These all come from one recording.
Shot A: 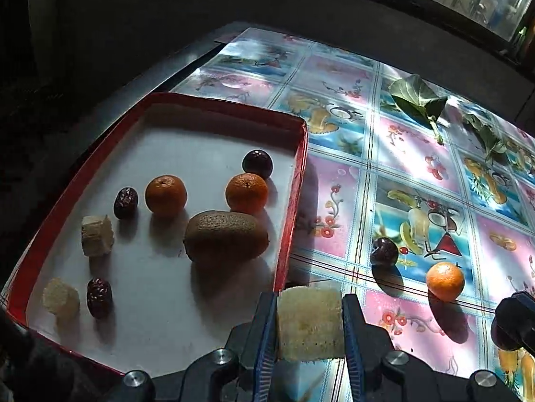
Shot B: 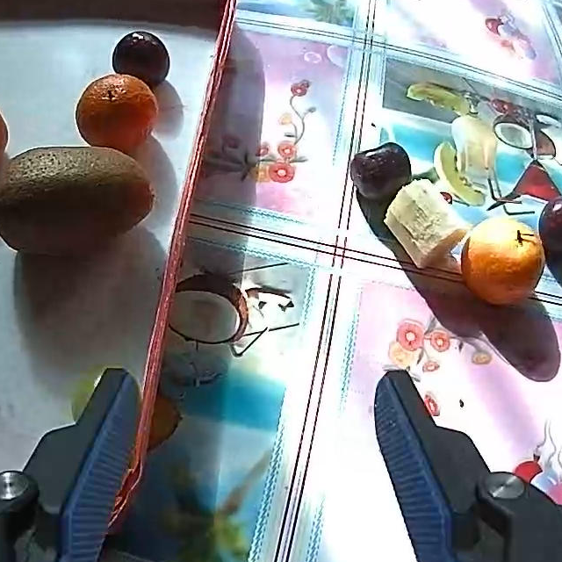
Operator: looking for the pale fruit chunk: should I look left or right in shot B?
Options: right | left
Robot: right
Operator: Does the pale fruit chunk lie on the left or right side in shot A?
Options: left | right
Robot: left
